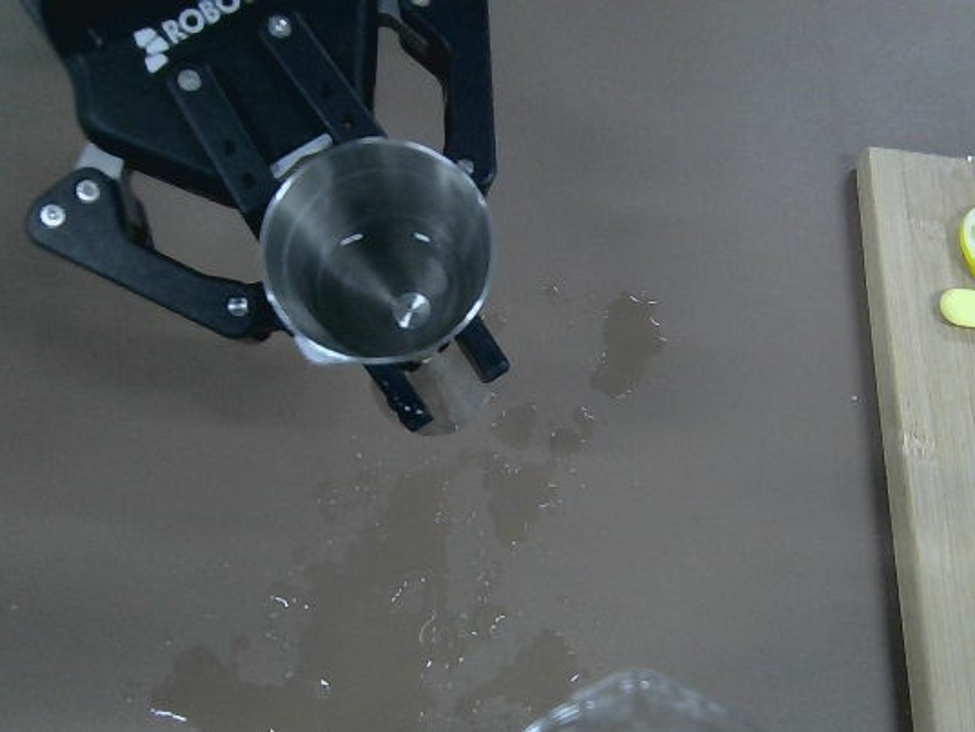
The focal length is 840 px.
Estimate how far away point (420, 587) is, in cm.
37.4
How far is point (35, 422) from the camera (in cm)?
37.7
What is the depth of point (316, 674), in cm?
35.5
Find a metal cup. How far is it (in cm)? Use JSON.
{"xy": [374, 235], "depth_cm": 20.3}
